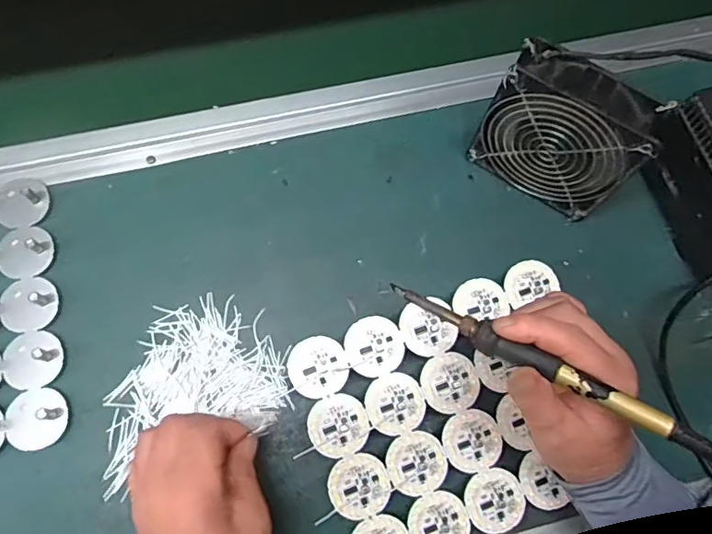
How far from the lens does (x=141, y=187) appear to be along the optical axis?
1.504 ft

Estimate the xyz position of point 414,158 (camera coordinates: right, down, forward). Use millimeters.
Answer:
(53, -99, 478)

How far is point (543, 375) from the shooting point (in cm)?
30.8

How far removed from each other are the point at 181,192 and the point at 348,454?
261mm

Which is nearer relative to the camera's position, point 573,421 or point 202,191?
point 573,421

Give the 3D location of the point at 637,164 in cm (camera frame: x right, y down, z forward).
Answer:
(20.4, -7.4, 38.2)

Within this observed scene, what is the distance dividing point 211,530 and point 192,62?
0.620m

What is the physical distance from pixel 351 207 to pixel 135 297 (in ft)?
0.645

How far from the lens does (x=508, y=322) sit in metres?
0.313

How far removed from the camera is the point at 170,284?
0.436 m

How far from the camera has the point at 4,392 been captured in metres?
0.399

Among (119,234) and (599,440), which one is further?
(119,234)

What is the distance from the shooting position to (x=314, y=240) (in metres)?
0.453

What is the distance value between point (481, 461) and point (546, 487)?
5.2cm

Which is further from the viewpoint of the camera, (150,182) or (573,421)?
(150,182)

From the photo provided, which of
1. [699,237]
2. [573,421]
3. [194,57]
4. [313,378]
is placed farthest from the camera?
[194,57]

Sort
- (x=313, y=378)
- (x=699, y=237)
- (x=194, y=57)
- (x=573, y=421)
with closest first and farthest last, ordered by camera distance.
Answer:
(x=573, y=421) < (x=313, y=378) < (x=699, y=237) < (x=194, y=57)

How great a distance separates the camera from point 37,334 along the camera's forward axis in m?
0.411

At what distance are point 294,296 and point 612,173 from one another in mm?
267

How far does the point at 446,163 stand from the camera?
0.481 m

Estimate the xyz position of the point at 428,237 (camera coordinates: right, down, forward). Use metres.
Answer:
(0.064, -0.026, 0.462)

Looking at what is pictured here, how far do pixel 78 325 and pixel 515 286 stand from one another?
35.1 centimetres

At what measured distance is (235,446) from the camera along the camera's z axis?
0.338 meters
